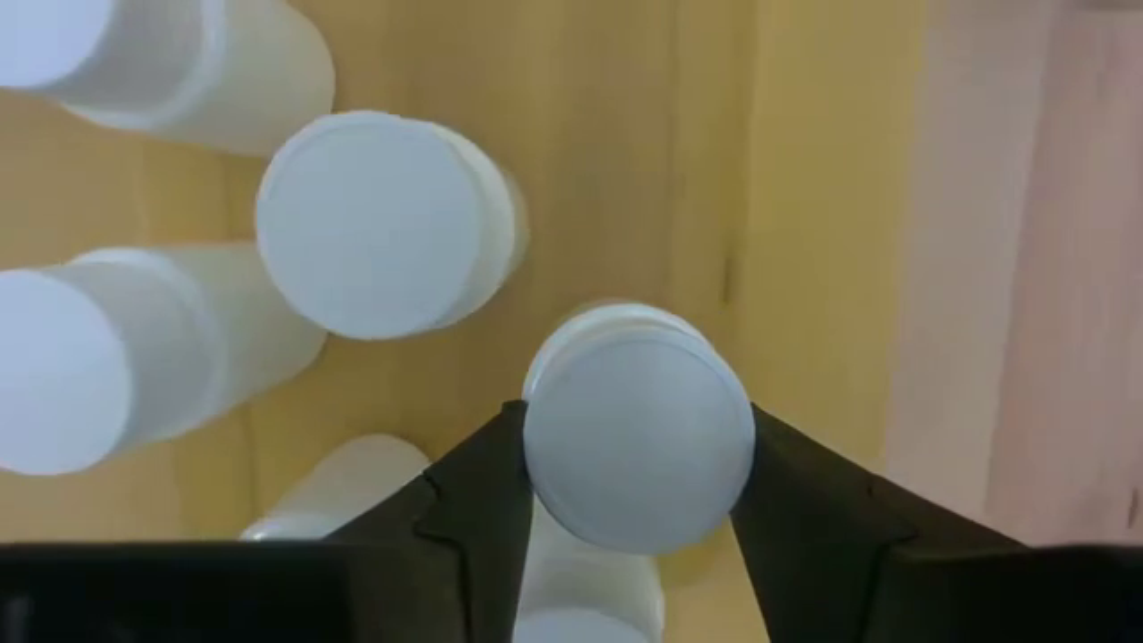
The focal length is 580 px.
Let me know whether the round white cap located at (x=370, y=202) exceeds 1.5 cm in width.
Yes
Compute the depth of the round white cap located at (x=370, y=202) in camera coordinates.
I'd say 9 cm.
